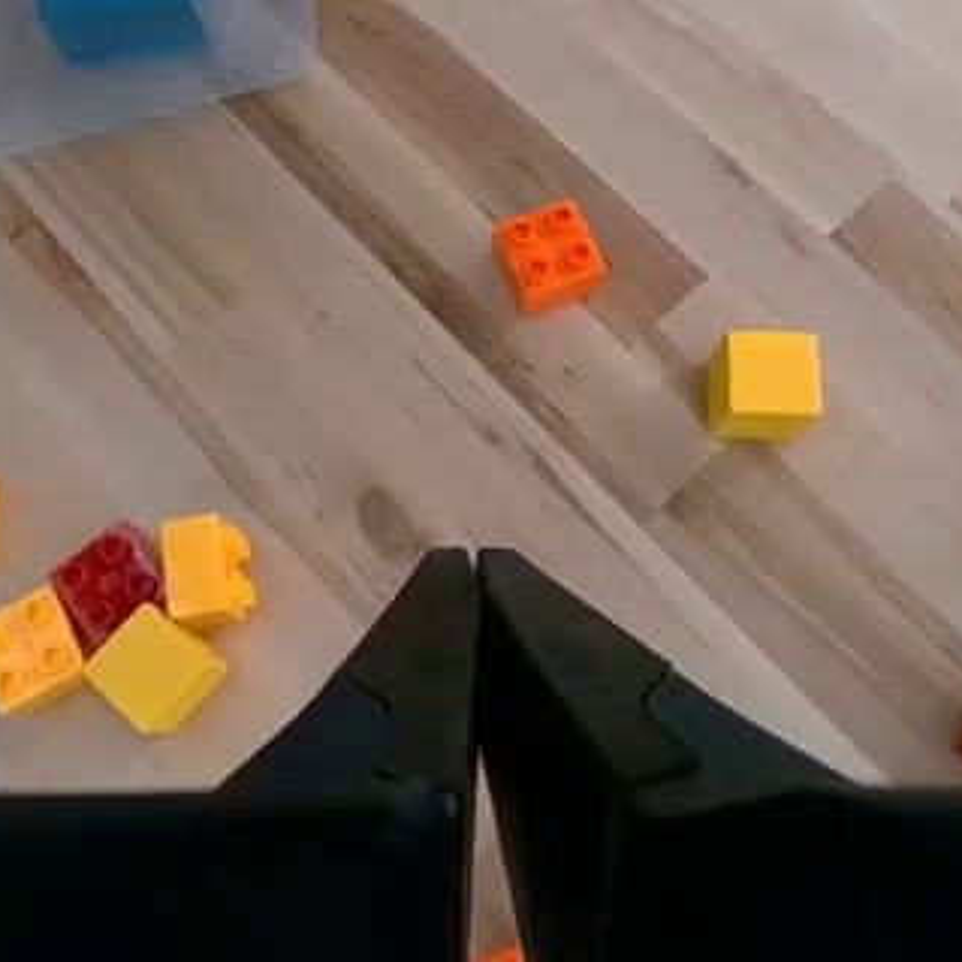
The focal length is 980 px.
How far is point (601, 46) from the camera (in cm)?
40.3
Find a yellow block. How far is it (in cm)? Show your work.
Pixel: (161, 670)
Edges: (116, 631), (193, 707)
Apparent size = √((193 - 116)² + (707 - 631)²) = 108 px
Real size ≈ 3.4 cm
Depth = focal length · real size / apparent size = 980 · 3.4 / 108 = 30.9 cm
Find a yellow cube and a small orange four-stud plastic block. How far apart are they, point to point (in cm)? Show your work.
Yellow cube: pixel (764, 372), depth ≈ 32.5 cm
Small orange four-stud plastic block: pixel (547, 248), depth ≈ 35.8 cm
Difference in the image plane ≈ 8.2 cm
Depth difference = 35.8 - 32.5 = 3.3 cm
Straight-line distance = √(difference in the image plane² + depth difference²) = √(8.2² + 3.3²) = 8.8 cm
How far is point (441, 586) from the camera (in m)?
0.09
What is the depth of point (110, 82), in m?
0.37
